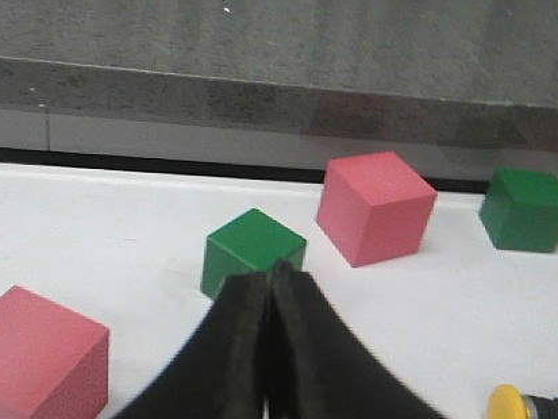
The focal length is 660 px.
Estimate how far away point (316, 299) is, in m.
0.109
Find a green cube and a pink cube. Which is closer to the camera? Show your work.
Green cube: at (253, 241), depth ≈ 42.2 cm
Pink cube: at (18, 381), depth ≈ 30.2 cm
Depths: 30.2 < 42.2
Closer: pink cube
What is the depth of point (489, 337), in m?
0.448
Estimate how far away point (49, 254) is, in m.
0.456
